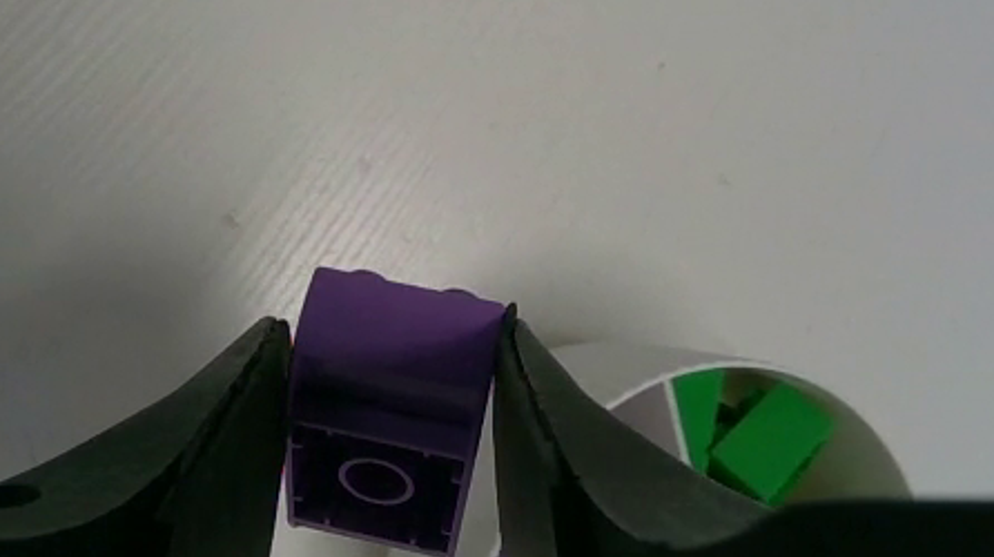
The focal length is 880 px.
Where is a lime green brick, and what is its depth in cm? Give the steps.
Location: (767, 451)
Edges: (742, 421), (804, 469)
Span in the image = √((804 - 742)² + (469 - 421)²) = 78 px
Physical span ≈ 2.1 cm
Depth = focal length · physical span / span in the image = 880 · 2.1 / 78 = 23.7 cm
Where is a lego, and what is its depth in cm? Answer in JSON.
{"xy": [391, 375], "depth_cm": 13.4}
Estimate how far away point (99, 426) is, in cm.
26.5
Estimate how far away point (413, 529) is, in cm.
15.5
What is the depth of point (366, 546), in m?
0.292
